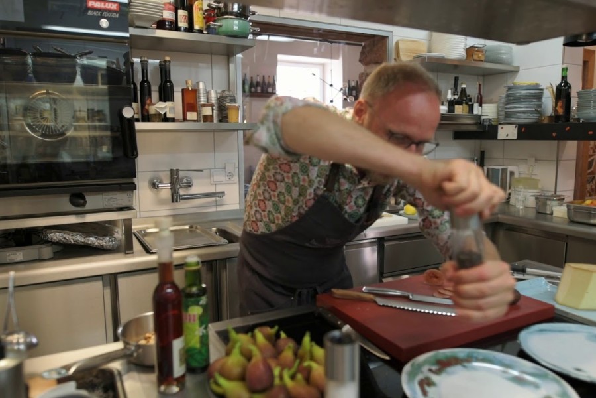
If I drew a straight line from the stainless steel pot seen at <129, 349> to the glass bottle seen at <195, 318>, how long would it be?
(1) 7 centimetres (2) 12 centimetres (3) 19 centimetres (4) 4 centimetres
(3)
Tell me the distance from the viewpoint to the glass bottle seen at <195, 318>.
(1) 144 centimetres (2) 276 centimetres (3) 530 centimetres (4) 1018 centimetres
(1)
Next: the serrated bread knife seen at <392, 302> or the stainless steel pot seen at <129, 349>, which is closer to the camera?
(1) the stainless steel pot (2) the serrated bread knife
(1)
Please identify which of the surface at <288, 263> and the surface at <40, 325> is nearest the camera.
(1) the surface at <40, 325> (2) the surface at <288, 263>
(2)
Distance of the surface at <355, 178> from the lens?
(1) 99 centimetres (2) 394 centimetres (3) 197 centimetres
(3)
